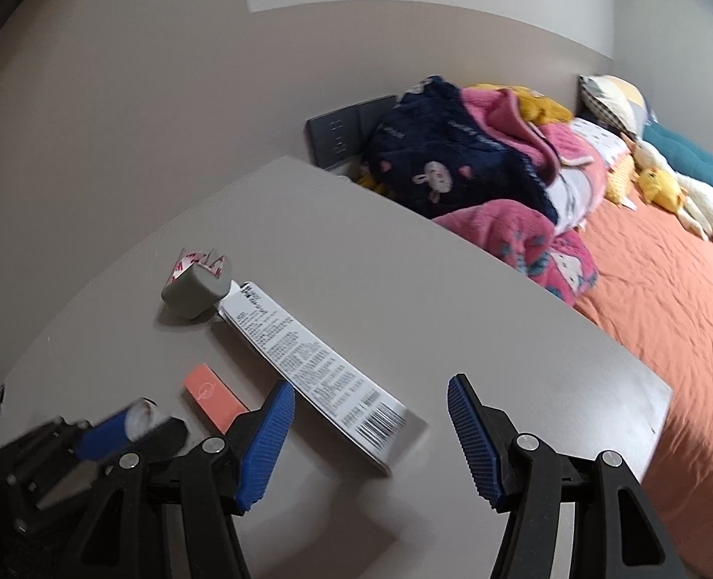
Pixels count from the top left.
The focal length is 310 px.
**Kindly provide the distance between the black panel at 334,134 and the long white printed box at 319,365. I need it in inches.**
About 15.2 in

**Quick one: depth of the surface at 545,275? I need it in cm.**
About 32.6 cm

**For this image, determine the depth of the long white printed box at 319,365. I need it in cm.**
About 14.6 cm

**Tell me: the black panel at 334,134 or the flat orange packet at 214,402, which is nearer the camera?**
The flat orange packet

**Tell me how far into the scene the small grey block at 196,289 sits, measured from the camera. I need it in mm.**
About 183 mm

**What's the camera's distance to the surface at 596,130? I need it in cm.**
About 87.8 cm

